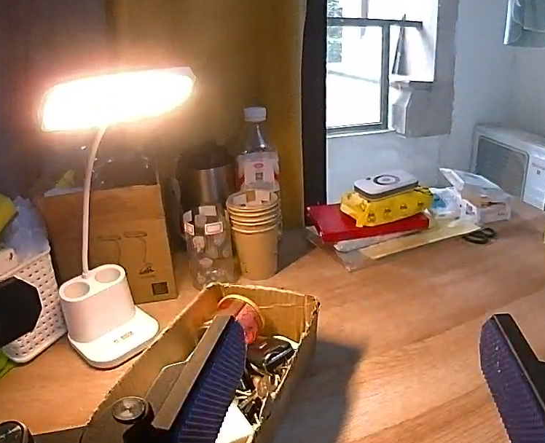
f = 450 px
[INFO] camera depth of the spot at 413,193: 0.688 metres
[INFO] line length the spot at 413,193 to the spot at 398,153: 1.892 metres
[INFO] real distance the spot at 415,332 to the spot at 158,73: 0.396 metres
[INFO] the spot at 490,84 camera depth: 2.403 metres
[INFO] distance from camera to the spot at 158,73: 0.385 metres
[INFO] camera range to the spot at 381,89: 2.532 metres
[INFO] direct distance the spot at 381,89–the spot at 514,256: 2.106 metres
